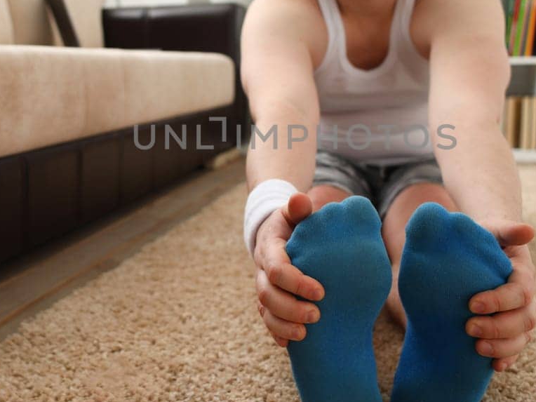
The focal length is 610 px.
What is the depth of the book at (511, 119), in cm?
273.2
